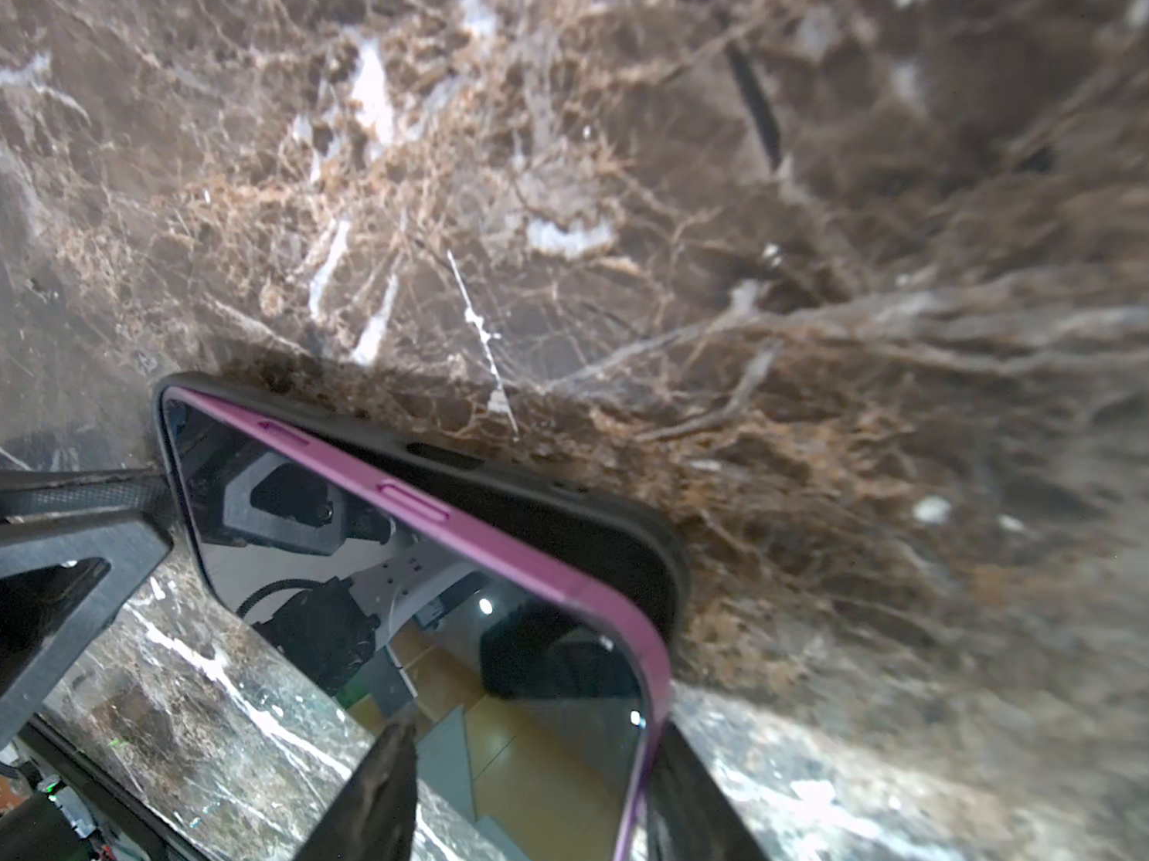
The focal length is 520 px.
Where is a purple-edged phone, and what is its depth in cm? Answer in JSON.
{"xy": [321, 527], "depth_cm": 11.4}
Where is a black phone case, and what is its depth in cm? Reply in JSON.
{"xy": [603, 533], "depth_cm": 9.2}
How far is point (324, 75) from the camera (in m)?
0.100
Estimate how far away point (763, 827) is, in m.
0.107
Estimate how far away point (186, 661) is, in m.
0.223
